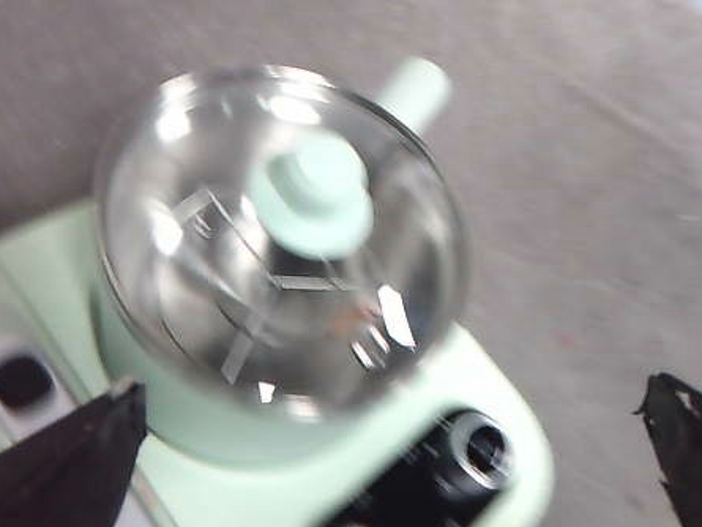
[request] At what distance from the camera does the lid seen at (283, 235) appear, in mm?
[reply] 278 mm
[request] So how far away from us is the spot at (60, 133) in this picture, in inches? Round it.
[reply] 18 in
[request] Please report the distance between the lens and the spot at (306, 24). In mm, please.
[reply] 558 mm
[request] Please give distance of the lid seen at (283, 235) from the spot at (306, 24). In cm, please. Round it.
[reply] 33 cm
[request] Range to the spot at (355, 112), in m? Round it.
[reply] 0.34 m
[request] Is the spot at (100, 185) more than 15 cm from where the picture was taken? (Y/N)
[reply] Y
